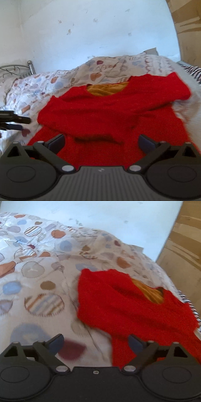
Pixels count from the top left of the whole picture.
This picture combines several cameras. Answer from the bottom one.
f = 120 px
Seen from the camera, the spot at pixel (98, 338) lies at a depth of 0.197 meters.
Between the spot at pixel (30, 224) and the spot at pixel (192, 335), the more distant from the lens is the spot at pixel (30, 224).
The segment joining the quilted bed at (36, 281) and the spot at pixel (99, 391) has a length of 0.274 meters.
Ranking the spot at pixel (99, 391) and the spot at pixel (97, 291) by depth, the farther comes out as the spot at pixel (97, 291).
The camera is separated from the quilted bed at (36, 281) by 0.247 meters.
